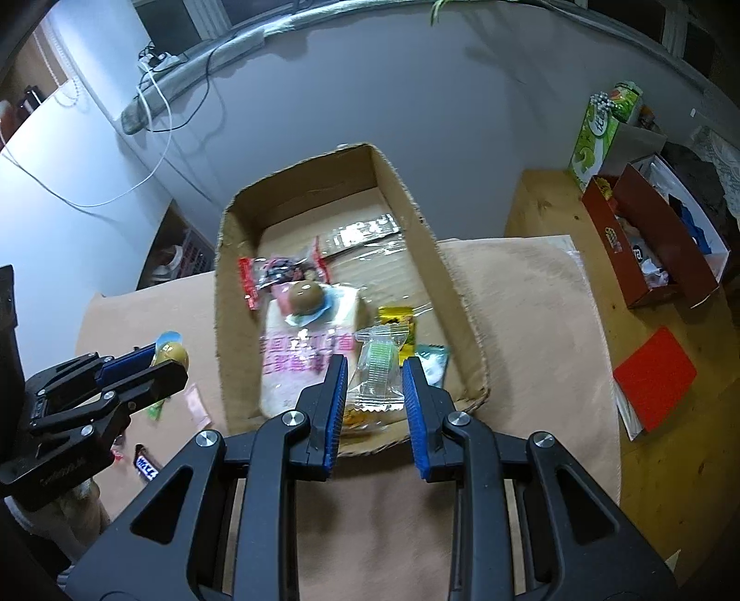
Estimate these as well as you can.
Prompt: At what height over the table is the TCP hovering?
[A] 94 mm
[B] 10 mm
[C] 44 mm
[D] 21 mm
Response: A

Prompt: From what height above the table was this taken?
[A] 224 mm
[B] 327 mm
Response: A

